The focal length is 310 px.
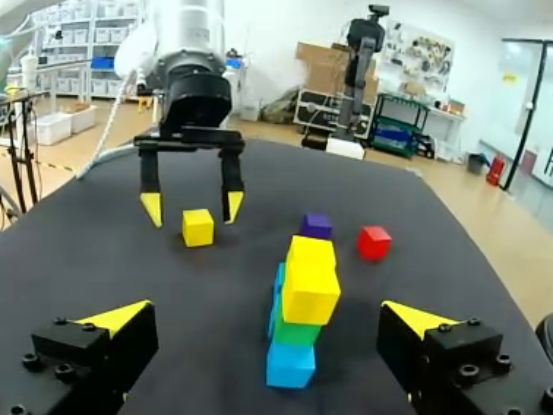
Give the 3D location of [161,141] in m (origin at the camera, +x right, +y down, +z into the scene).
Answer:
(-0.133, -0.076, 0.336)

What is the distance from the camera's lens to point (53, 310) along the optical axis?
0.691 feet

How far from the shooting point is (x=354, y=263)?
36.4cm

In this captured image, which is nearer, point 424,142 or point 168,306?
point 168,306

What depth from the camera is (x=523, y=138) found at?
329.1 cm

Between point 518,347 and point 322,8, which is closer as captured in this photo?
point 518,347

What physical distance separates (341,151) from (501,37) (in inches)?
149.98

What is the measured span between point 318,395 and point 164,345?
0.409ft

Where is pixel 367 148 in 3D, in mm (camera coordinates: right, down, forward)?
(1213, -783, 3940)

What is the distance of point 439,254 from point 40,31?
4.660 metres

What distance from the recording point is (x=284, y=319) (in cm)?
19.4

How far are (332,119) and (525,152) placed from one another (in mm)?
2922

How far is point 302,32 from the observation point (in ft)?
12.449

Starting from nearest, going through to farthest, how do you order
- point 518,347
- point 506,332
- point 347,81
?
point 518,347
point 506,332
point 347,81

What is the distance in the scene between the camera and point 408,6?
3462mm

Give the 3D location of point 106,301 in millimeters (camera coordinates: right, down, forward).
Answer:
(-153, 86, 240)

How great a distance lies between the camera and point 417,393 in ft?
0.234

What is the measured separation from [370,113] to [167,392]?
3.999 m

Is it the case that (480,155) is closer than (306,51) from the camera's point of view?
No

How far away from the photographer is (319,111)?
3683 mm

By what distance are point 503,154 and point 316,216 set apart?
15.929ft

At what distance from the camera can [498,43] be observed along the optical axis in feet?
11.262

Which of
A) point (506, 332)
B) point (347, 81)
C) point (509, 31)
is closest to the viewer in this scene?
point (506, 332)
